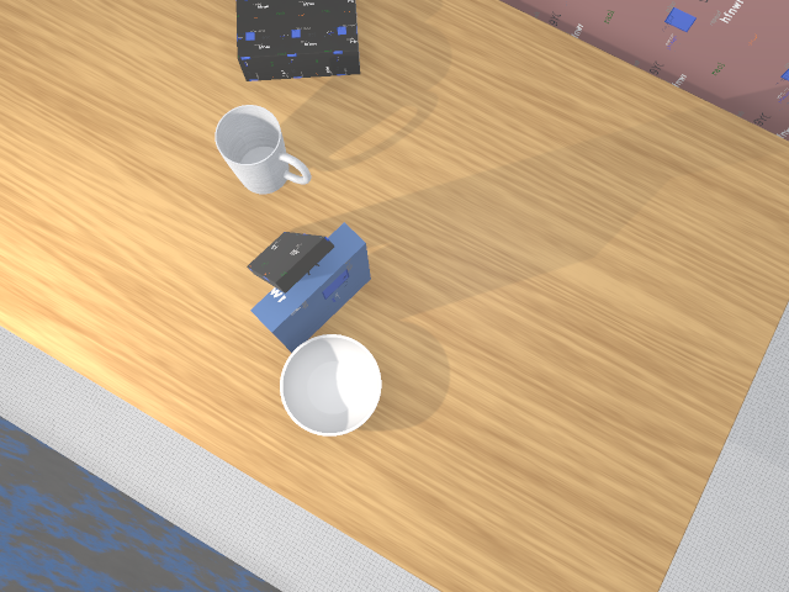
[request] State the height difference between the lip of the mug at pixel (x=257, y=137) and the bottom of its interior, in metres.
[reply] 0.098 m.
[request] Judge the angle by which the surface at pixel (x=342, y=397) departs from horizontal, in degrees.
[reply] 0°.
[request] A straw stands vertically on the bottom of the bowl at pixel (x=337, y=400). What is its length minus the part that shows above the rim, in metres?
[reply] 0.036 m.
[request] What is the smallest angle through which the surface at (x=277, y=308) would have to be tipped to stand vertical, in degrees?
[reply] 90°.
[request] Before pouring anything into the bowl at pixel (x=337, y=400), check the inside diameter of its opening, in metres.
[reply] 0.112 m.
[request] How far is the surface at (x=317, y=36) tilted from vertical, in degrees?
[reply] 90°.
